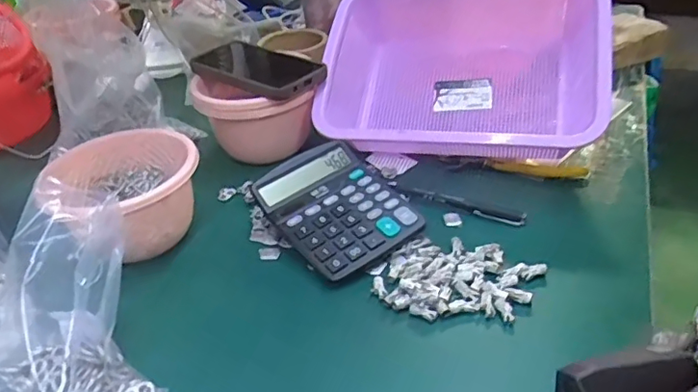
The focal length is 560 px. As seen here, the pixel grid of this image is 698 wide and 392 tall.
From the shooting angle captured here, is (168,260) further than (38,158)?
No

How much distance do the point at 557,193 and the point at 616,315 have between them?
17.1 cm

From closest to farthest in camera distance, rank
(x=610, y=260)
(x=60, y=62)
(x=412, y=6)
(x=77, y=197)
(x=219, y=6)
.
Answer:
(x=77, y=197) < (x=610, y=260) < (x=60, y=62) < (x=412, y=6) < (x=219, y=6)

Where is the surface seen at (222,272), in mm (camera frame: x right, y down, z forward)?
(-120, 72, 530)

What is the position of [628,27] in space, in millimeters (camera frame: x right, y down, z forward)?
(417, -252, 856)

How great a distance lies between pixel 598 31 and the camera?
28.81 inches

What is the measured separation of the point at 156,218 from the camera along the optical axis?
20.49 inches

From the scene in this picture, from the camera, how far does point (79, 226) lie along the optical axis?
442 mm

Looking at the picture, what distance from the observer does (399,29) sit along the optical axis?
0.707m

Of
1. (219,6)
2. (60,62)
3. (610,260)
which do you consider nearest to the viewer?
(610,260)

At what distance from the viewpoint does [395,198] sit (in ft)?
1.835

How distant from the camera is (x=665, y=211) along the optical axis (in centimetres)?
185.8

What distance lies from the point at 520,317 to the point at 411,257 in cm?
11.1

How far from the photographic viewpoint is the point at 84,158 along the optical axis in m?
0.595

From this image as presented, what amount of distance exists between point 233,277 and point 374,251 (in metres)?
0.135

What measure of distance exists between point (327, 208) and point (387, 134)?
0.362 feet

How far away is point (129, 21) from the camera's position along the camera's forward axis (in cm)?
102.1

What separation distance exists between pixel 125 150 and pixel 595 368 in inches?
19.98

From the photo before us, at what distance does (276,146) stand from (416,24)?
0.233 m

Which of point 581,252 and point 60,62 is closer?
point 581,252

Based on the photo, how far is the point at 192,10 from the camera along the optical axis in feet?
3.169

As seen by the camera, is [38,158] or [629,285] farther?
[38,158]

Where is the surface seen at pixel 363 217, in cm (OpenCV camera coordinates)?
(1.4, 2.1, 54.3)
